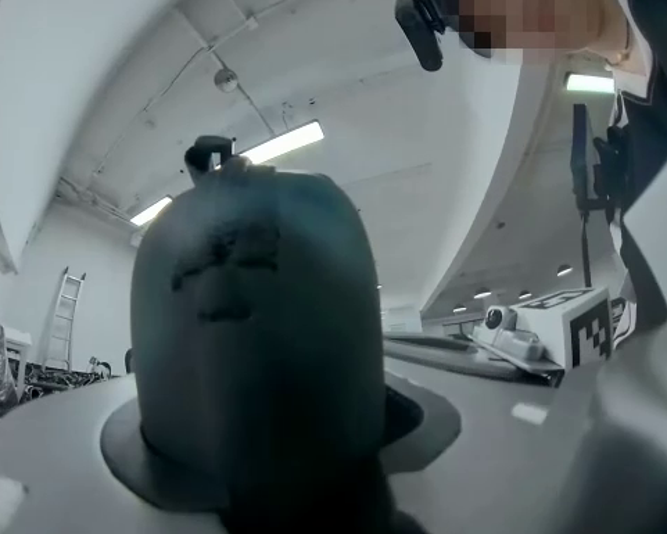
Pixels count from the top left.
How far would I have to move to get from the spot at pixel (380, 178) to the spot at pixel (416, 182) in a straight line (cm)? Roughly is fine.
58 cm
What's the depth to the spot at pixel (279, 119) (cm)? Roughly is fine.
187 cm
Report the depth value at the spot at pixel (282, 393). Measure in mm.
67 mm
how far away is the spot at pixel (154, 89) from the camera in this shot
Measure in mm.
1054 mm
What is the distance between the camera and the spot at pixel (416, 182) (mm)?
3054 mm
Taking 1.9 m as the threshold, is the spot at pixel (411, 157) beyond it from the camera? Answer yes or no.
Yes
